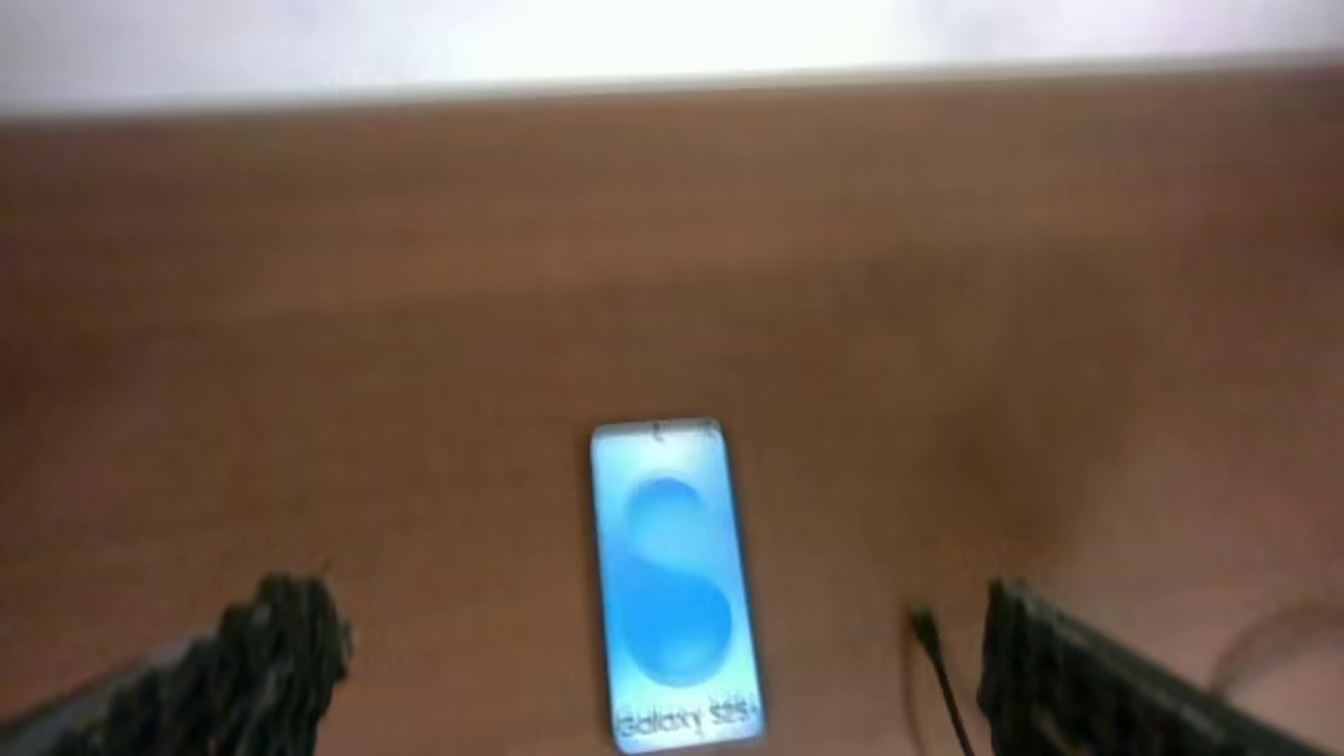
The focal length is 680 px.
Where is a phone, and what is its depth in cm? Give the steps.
Pixel: (683, 681)
Edge pixels: (603, 591), (742, 573)
Apparent size = √((742 − 603)² + (591 − 573)²) = 140 px
Physical size ≈ 7.2 cm
Distance = focal length × physical size ÷ apparent size = 680 × 7.2 ÷ 140 = 35.0 cm
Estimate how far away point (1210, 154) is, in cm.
51.3
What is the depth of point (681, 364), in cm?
39.9
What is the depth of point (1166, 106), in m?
0.525
